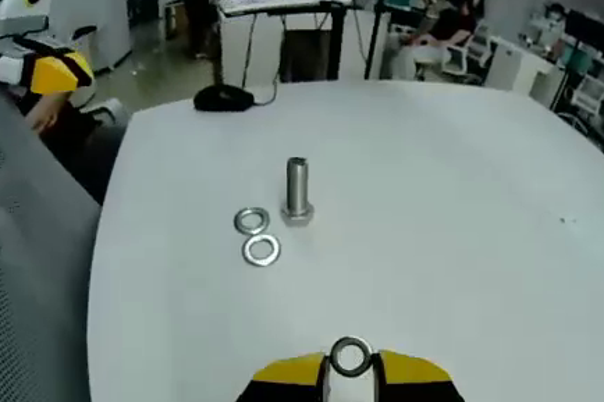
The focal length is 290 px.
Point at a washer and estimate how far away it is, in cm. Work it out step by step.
Pixel: (269, 238)
Endpoints: (242, 250), (280, 250)
Span in pixels = 280 - 242 = 38 px
True span ~ 3.6 cm
Depth = focal length * true span / span in pixels = 290 * 3.6 / 38 = 27.5 cm
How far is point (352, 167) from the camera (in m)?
0.37
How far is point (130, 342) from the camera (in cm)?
17.9
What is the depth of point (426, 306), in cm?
24.3
